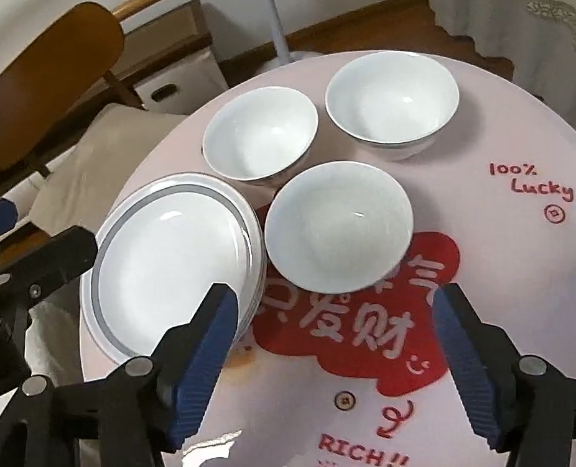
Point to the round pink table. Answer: (558, 279)
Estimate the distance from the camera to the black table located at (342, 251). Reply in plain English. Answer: I can't answer that: there isn't a black table in the photo.
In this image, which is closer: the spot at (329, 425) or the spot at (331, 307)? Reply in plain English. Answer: Measured from the camera, the closer of the spot at (329, 425) and the spot at (331, 307) is the spot at (329, 425).
